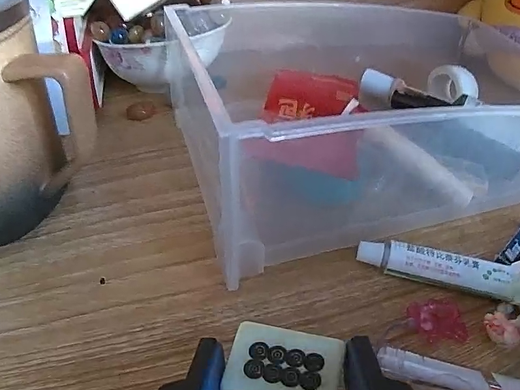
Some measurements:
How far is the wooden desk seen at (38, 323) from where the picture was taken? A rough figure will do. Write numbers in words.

Six inches.

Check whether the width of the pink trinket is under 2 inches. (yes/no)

Yes.

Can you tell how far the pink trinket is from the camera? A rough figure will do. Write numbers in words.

Six inches.

